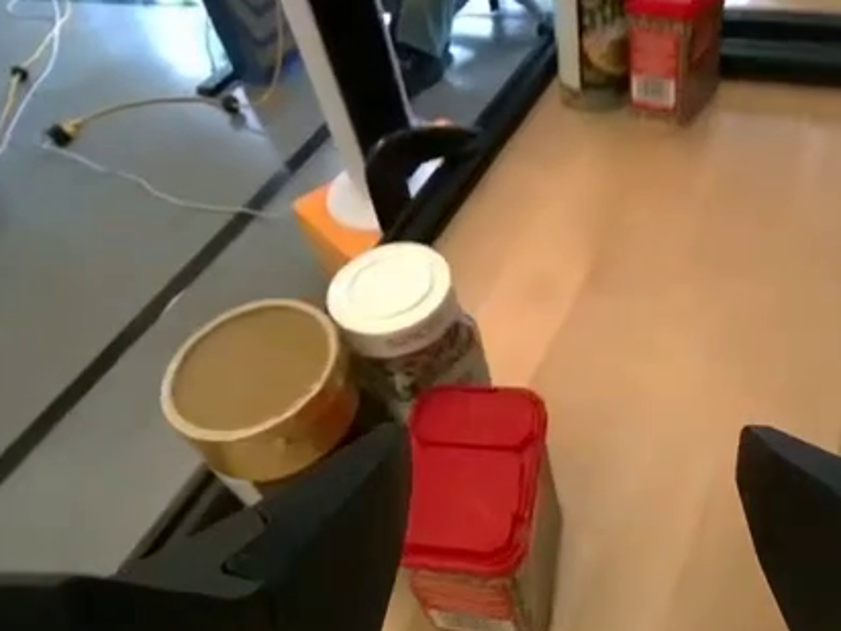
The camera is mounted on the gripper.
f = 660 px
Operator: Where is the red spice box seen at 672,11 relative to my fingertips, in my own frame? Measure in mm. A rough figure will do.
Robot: right: 95, up: 111, forward: 354
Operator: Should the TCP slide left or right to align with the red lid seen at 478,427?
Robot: left
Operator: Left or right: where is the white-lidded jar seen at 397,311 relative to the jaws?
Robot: left
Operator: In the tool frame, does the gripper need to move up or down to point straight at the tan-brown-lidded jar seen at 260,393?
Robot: down
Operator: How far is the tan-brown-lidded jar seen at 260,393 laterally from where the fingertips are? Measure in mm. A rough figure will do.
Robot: left: 86
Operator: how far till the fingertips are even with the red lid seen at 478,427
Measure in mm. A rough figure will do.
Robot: 99
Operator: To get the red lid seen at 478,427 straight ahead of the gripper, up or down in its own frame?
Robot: down
